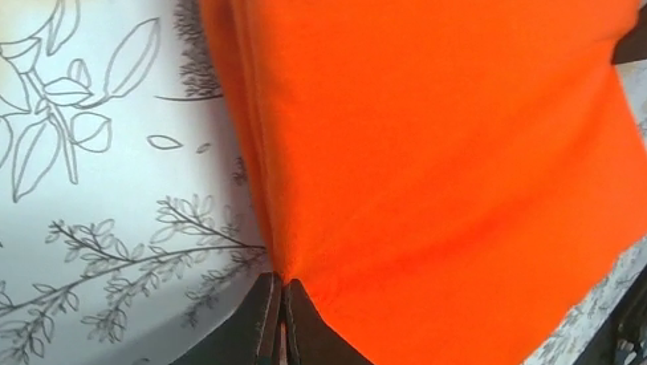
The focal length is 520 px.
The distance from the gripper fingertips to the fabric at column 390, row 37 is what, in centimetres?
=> approx 8.3 centimeters
